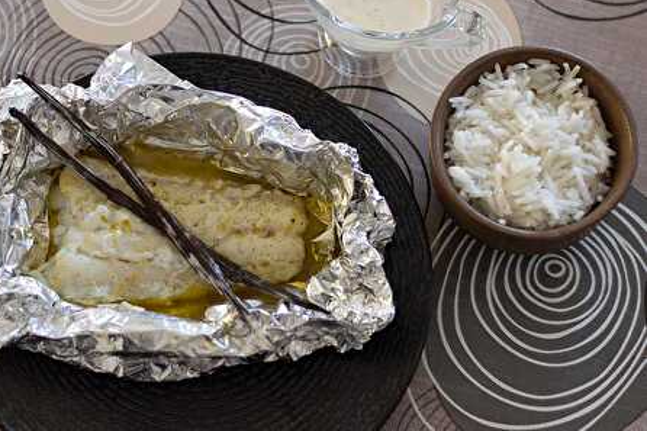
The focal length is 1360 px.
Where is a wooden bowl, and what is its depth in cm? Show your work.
Position in the image: (530, 237)
Edge pixels: (446, 209), (624, 100)
Size in the image = sqrt((624 - 446)^2 + (209 - 100)^2) = 209 px
Real size ≈ 9.9 cm
Depth = focal length * real size / size in the image = 1360 * 9.9 / 209 = 64.4 cm
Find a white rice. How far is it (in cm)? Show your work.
Position in the image: (528, 145)
Edge pixels: (480, 77), (579, 218)
Size in the image = sqrt((579 - 480)^2 + (218 - 77)^2) = 172 px
Real size ≈ 8.2 cm
Depth = focal length * real size / size in the image = 1360 * 8.2 / 172 = 64.8 cm
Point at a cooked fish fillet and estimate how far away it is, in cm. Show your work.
Position in the image: (150, 256)
Edge pixels: (54, 244), (306, 224)
Size in the image = sqrt((306 - 54)^2 + (244 - 224)^2) = 253 px
Real size ≈ 12.0 cm
Depth = focal length * real size / size in the image = 1360 * 12.0 / 253 = 64.5 cm
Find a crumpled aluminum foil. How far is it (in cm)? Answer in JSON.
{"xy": [132, 327], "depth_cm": 60.3}
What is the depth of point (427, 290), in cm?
64.0
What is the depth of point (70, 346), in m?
0.61
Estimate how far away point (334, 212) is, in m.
0.64
